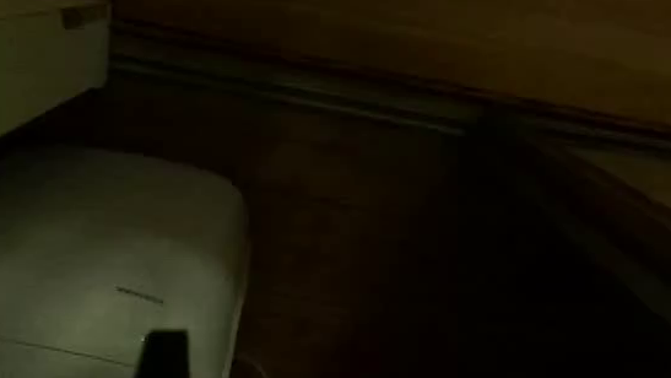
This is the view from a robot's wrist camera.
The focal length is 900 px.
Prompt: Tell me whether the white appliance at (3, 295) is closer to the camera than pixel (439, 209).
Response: yes

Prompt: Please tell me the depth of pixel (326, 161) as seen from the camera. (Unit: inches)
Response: 60.0 in, roughly.

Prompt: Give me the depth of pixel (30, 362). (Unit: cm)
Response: Estimated at 81.8 cm.

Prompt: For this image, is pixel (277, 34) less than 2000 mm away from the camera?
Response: yes

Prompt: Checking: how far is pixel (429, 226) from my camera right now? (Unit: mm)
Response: It's 1559 mm away.

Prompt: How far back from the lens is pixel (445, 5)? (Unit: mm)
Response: Roughly 1522 mm from the viewpoint.

